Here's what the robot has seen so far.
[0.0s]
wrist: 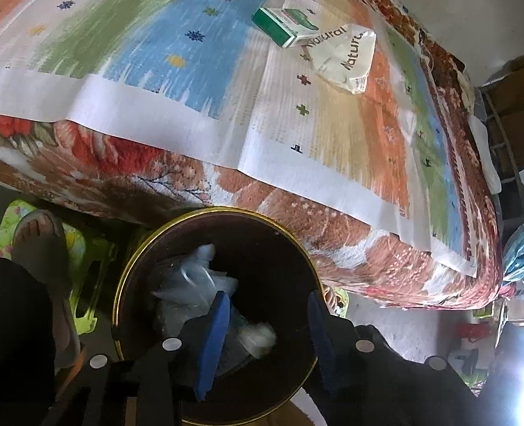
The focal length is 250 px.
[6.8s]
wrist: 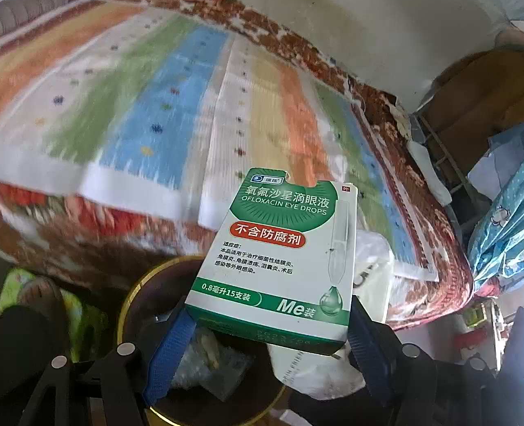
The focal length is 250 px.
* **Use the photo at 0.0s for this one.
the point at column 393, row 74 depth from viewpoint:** 47.7 cm
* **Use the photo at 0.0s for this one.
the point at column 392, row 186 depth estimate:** 33.0 cm
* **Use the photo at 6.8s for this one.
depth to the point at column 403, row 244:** 57.5 cm
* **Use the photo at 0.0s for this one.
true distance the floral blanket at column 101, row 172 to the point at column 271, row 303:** 30.0 cm
